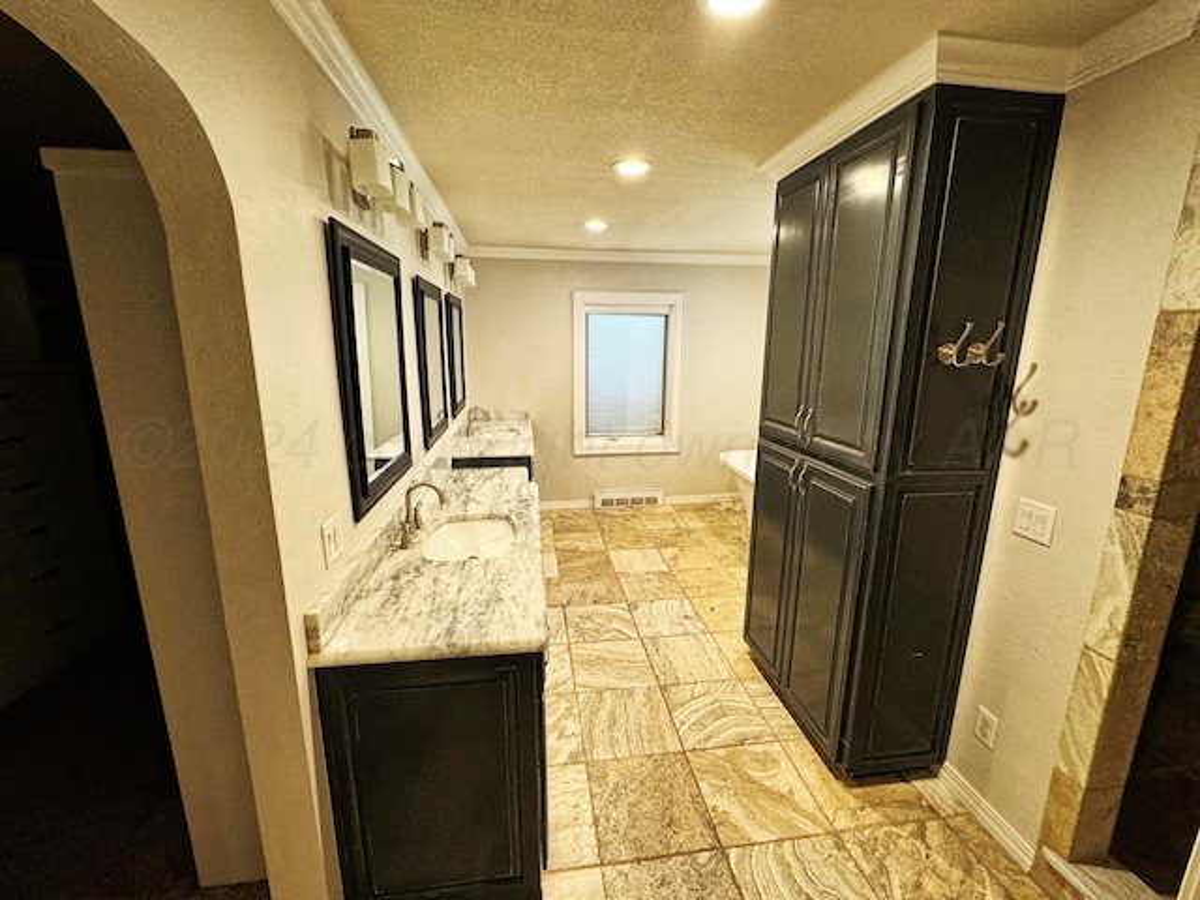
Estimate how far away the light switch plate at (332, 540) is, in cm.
134.5
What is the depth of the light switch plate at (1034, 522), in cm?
150.4
